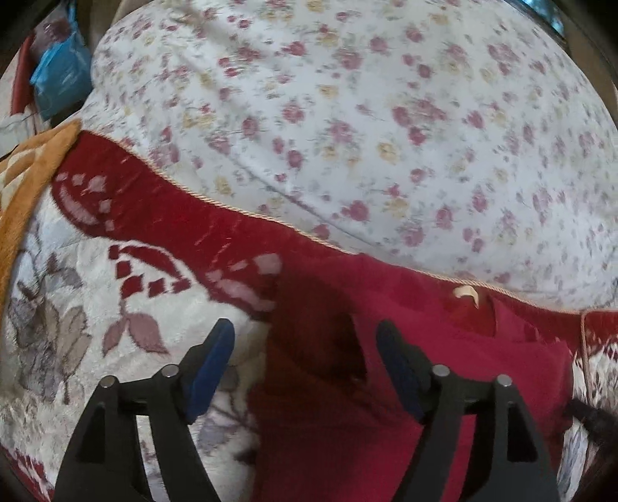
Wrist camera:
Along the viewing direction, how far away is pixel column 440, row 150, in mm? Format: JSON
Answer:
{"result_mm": 236}
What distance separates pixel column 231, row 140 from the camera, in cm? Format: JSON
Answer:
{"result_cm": 26.3}
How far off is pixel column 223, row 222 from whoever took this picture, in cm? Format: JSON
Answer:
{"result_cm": 28.1}
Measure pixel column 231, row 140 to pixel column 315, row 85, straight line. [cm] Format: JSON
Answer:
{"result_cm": 13.0}
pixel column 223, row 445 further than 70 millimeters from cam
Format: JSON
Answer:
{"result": true}
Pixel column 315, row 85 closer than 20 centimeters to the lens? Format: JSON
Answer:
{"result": false}
